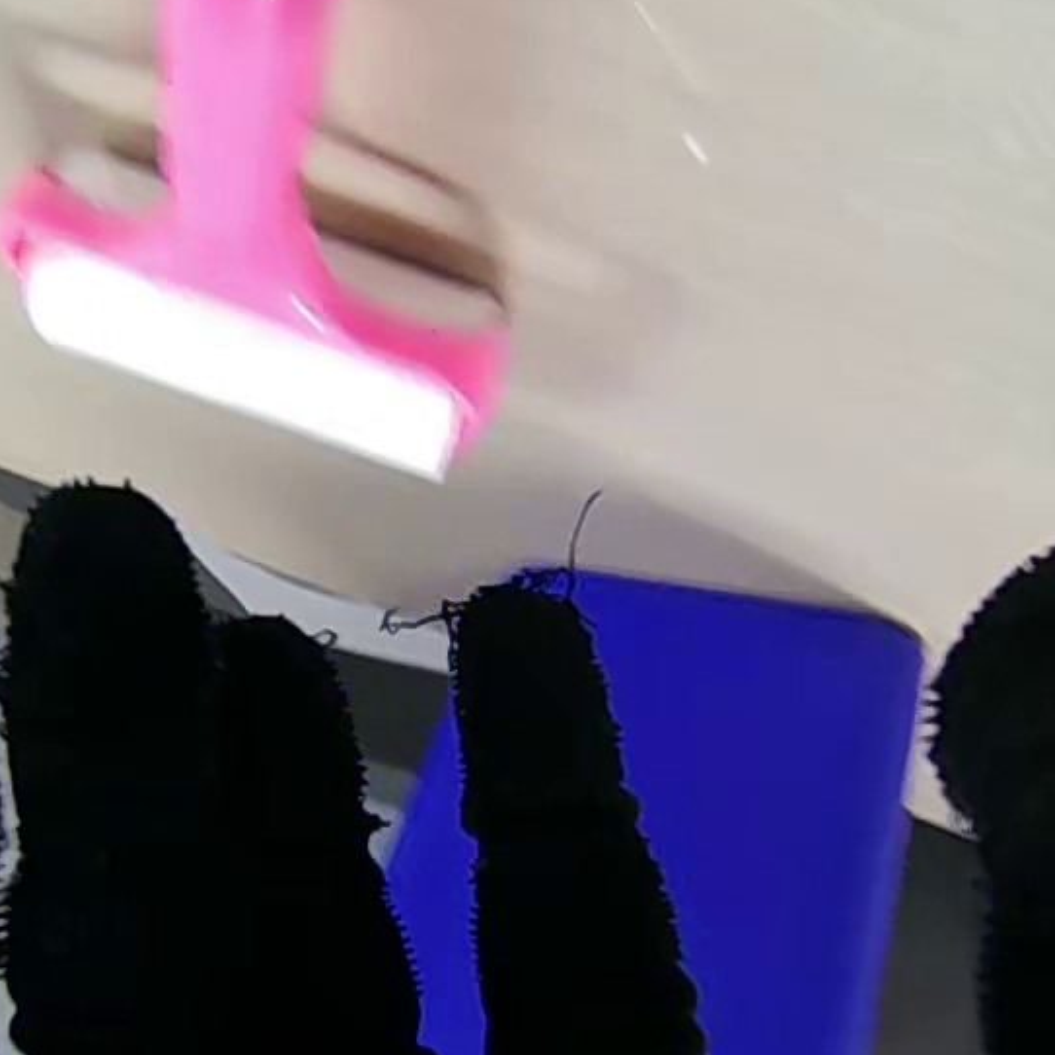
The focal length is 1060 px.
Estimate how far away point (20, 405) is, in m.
0.419
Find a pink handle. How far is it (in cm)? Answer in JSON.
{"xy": [236, 201], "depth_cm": 18.0}
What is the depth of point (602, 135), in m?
0.197
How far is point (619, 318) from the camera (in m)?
0.246
